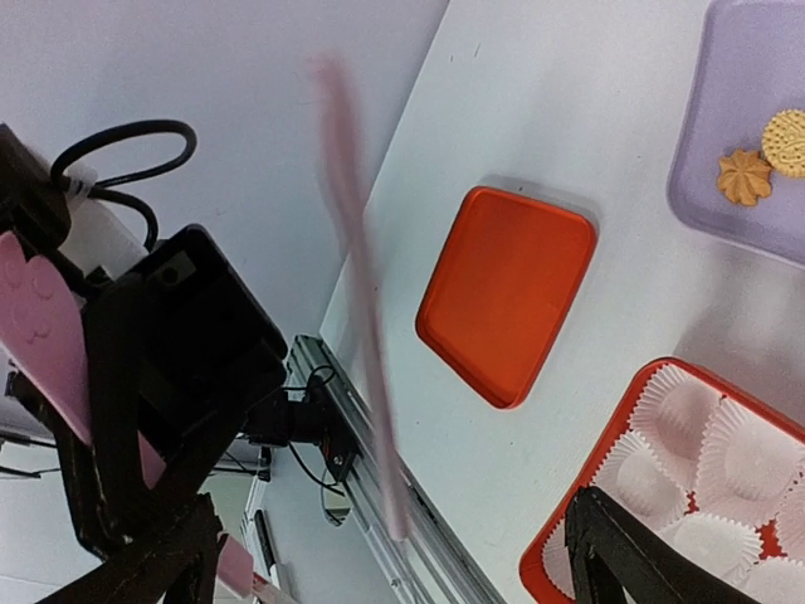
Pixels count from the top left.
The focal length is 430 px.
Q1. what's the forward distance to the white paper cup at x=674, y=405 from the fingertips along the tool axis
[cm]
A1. around 10.4 centimeters

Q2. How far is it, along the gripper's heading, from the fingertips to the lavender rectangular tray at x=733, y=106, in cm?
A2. around 20.2 centimeters

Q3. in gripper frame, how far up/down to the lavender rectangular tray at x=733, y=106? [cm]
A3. up by 11.7 centimeters

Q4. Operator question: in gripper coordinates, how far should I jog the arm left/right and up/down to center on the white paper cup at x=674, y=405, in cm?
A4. right by 17.0 centimeters; down by 6.3 centimeters

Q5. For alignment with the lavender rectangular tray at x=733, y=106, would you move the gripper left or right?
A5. right

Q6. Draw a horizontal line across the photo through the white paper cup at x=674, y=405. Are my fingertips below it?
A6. yes

